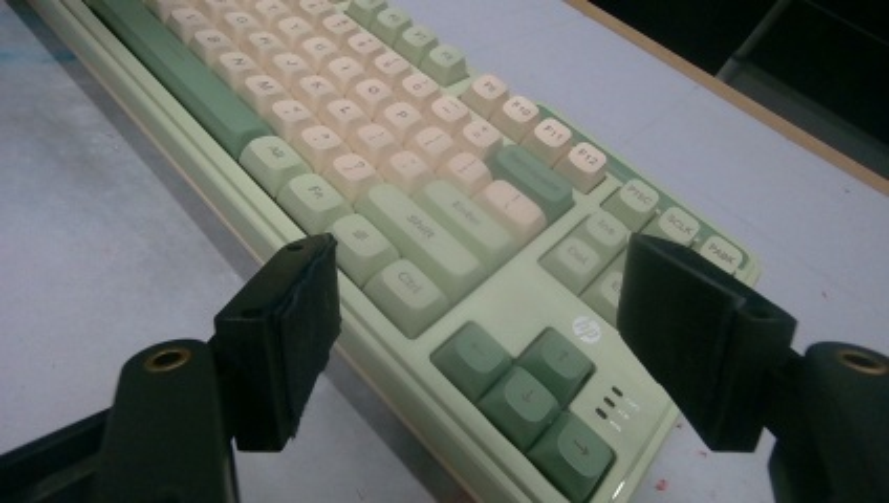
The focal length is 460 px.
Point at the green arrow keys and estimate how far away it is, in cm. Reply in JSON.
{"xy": [521, 386], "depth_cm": 12.9}
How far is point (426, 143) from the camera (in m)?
0.18
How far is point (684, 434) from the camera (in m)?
0.17
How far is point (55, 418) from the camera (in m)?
0.12
